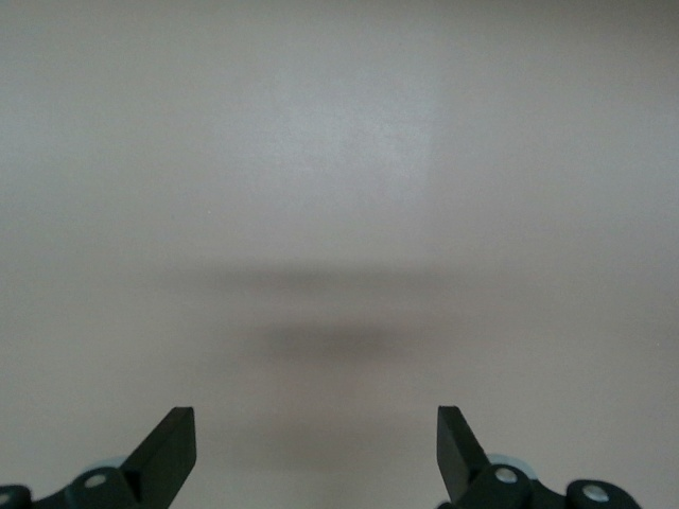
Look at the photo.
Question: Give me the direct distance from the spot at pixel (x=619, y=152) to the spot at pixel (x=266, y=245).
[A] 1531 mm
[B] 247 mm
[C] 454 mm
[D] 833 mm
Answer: C

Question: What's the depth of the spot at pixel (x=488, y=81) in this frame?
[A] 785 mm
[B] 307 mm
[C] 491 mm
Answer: C

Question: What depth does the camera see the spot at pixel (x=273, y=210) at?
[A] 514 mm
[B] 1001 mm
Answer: A

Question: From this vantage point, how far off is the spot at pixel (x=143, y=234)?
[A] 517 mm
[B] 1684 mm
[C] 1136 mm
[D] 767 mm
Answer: A

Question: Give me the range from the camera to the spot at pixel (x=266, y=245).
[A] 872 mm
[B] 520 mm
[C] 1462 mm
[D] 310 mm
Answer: B

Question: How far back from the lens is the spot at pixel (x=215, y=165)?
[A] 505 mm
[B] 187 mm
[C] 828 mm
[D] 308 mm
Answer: A

